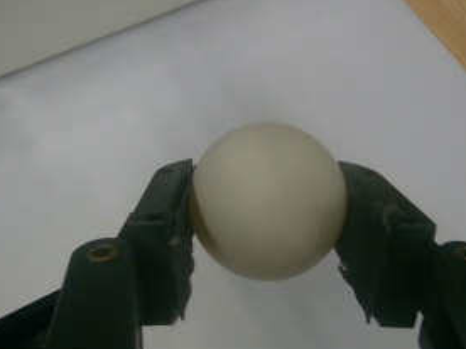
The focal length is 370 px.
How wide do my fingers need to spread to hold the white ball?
3.8 cm
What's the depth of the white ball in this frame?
8.2 cm
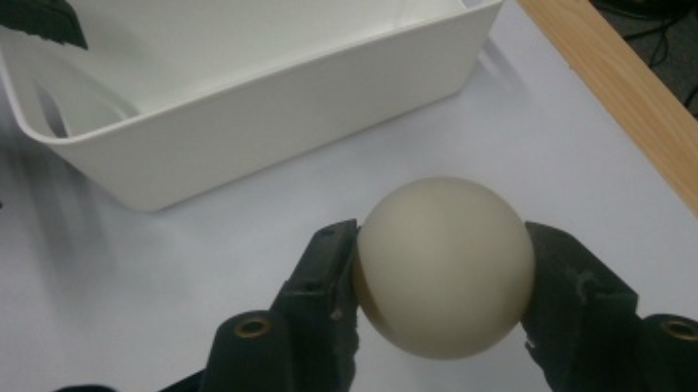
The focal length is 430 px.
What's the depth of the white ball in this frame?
8.2 cm
